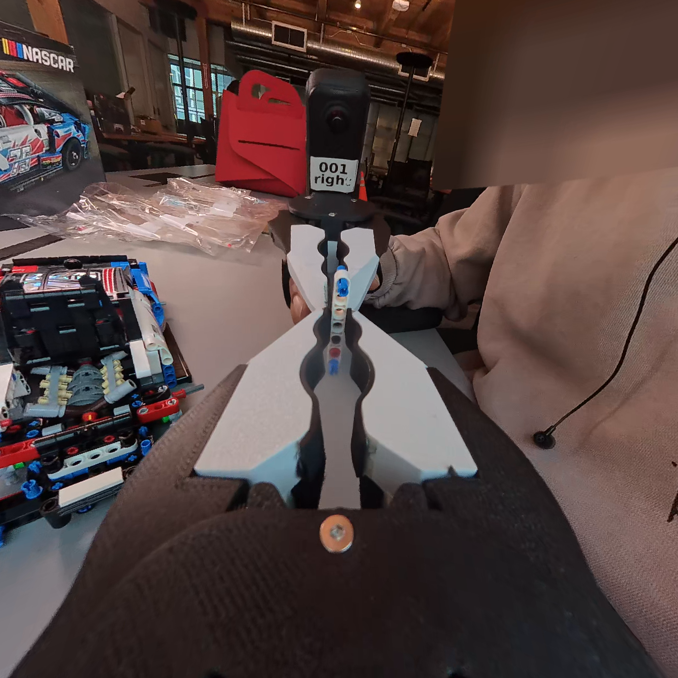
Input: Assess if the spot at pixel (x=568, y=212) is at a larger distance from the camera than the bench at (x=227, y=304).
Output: No.
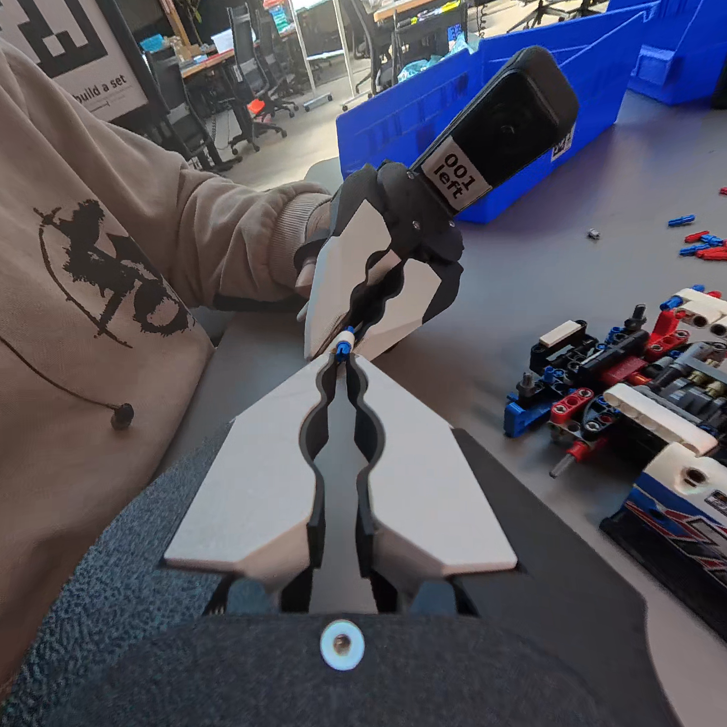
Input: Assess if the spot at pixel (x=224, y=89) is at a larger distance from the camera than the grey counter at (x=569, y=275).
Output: Yes.
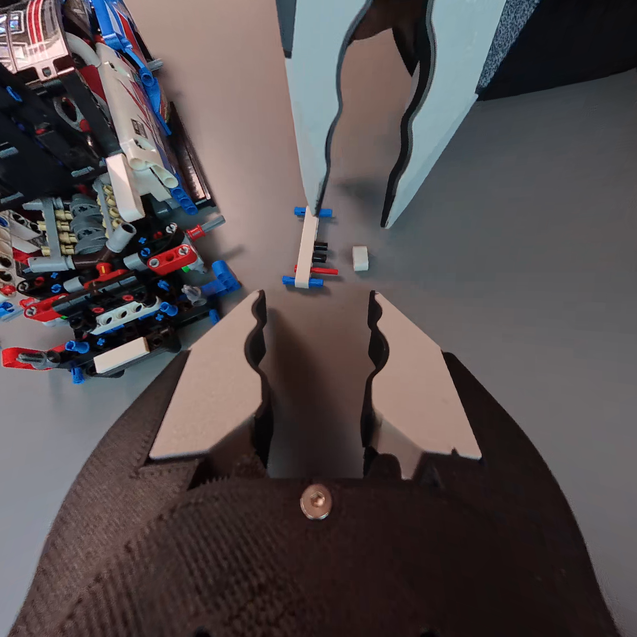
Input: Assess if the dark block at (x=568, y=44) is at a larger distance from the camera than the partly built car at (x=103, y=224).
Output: Yes.
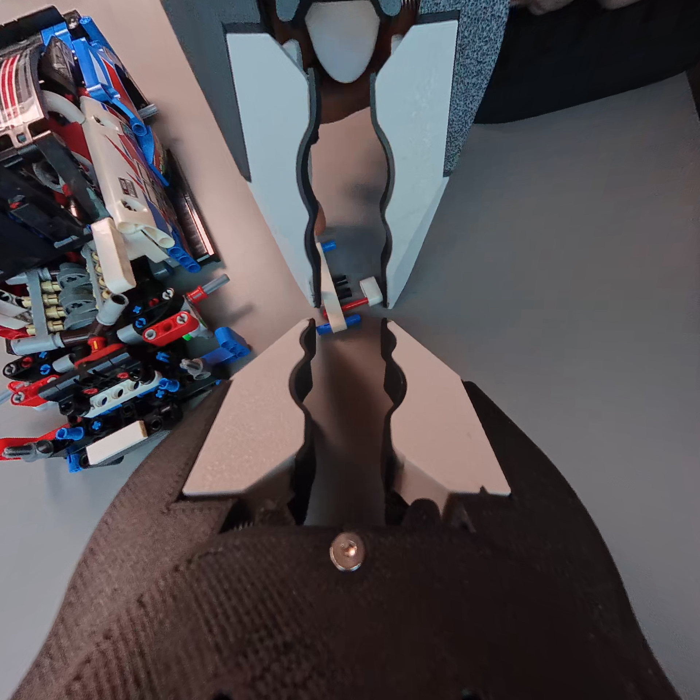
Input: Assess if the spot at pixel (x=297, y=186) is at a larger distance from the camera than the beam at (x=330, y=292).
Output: No.
